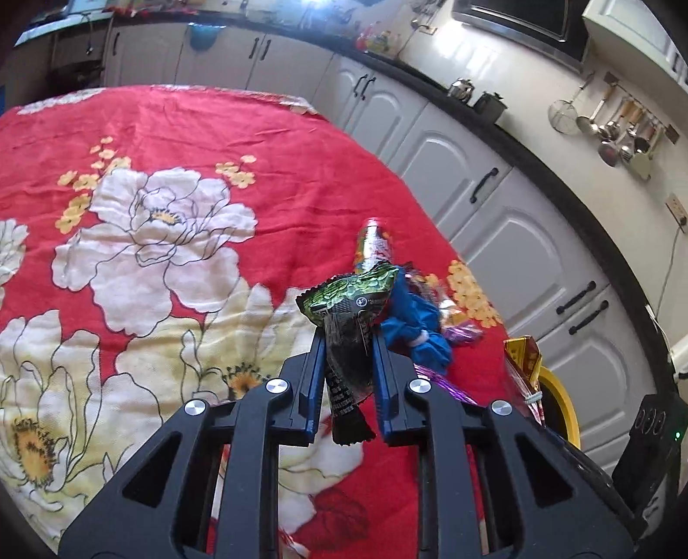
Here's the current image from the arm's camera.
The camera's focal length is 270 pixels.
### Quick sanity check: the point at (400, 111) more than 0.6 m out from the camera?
yes

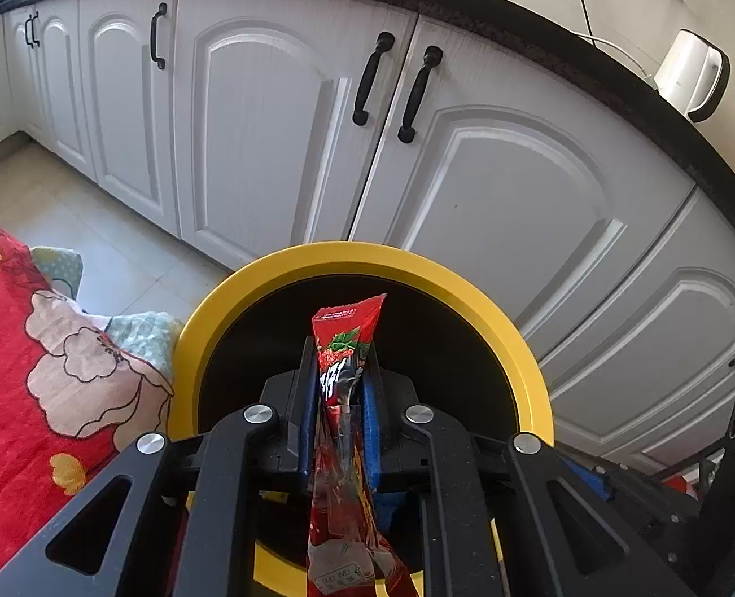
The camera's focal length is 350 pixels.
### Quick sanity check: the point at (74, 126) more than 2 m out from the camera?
no

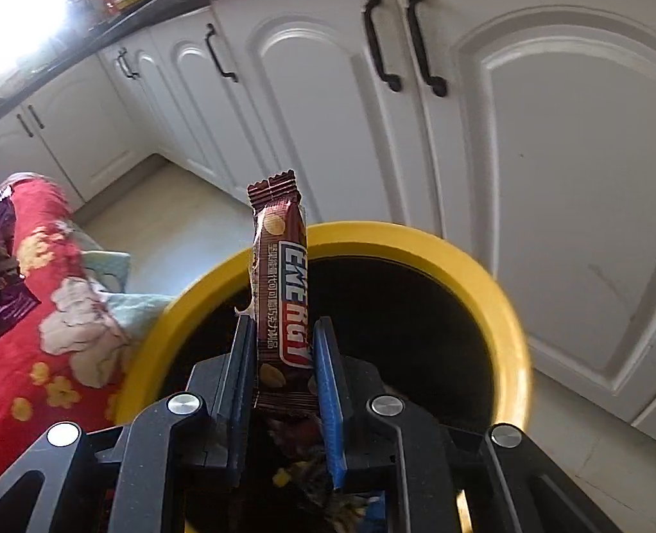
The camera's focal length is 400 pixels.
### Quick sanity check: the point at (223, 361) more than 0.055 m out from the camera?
yes

